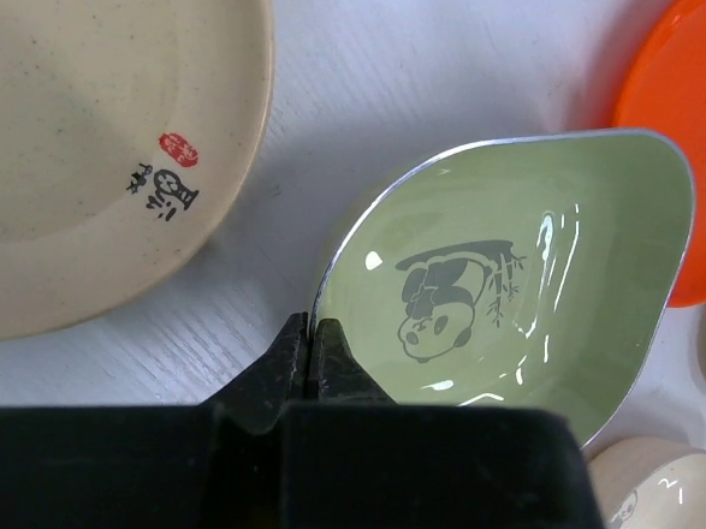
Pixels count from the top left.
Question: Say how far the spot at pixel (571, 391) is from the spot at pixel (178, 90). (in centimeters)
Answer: Close to 19.3cm.

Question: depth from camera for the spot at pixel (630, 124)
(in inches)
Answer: That's 7.9in.

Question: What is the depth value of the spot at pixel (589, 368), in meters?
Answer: Somewhere near 0.204m.

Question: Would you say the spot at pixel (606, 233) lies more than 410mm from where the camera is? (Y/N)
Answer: N.

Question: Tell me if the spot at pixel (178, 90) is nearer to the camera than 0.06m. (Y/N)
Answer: N.

